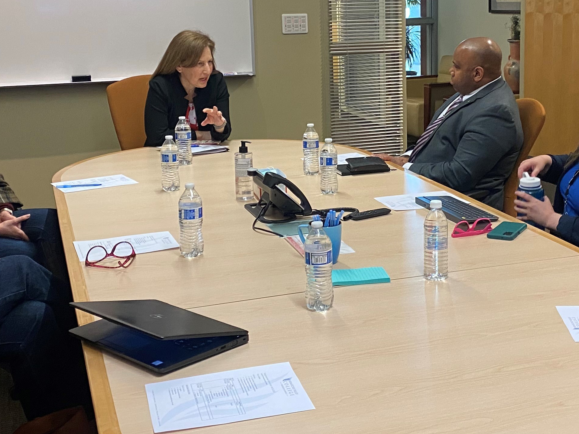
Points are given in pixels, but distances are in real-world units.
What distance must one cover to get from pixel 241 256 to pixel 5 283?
2.11 feet

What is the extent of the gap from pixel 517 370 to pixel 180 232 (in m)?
1.31

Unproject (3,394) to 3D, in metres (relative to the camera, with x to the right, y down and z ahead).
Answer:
(-1.04, 0.64, 3.27)

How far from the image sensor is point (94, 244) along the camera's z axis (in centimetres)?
249

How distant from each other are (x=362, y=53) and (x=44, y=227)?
2493mm

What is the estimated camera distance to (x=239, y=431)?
1413 mm

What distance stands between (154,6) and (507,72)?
3.26 metres

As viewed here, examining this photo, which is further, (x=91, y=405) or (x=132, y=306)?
(x=91, y=405)

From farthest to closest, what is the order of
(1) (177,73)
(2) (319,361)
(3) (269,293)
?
(1) (177,73)
(3) (269,293)
(2) (319,361)

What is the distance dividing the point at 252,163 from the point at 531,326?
1779 mm

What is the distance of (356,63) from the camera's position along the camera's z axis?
5307mm

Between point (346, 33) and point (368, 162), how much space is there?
2002 millimetres

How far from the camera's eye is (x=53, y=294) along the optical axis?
2.70 meters

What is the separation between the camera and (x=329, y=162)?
9.82ft

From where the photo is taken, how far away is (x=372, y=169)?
11.1 feet

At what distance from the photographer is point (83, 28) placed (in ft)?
15.8

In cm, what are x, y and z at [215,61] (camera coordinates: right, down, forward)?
(-44, -94, 502)

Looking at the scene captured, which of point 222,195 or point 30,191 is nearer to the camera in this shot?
point 222,195

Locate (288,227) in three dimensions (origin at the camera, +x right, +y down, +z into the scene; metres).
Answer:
(0.00, 0.03, 2.60)

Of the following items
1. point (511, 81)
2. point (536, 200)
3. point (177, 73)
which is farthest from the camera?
point (511, 81)

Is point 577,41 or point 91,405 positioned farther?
point 577,41

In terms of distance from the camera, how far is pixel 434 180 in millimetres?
3259

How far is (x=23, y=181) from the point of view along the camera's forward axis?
4.91 m
